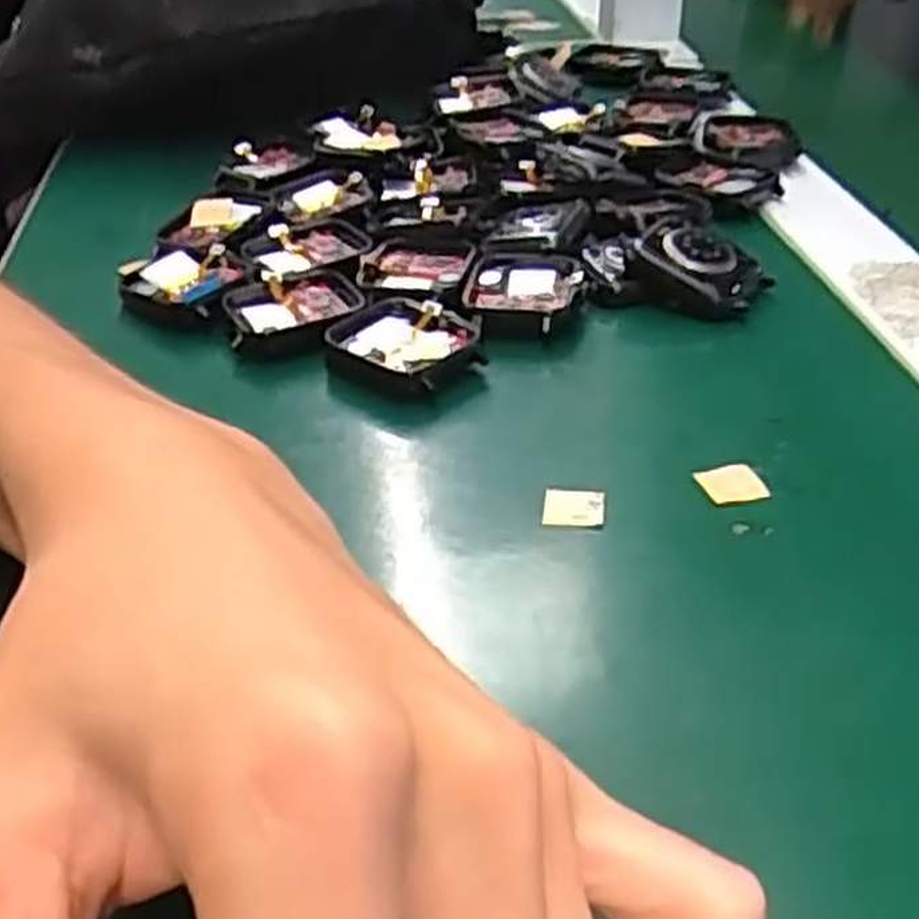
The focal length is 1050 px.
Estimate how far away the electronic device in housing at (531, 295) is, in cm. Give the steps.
Endpoints: (461, 295), (585, 295)
Actual size ≈ 4.2 cm
Apparent size = 585 − 461 = 124 px
Depth = focal length × actual size ÷ apparent size = 1050 × 4.2 ÷ 124 = 35.6 cm
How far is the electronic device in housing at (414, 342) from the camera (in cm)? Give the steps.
Endpoints: (324, 349), (482, 350)
Actual size ≈ 5.0 cm
Apparent size = √((482 − 324)² + (350 − 349)²) = 158 px
Depth = focal length × actual size ÷ apparent size = 1050 × 5.0 ÷ 158 = 33.2 cm
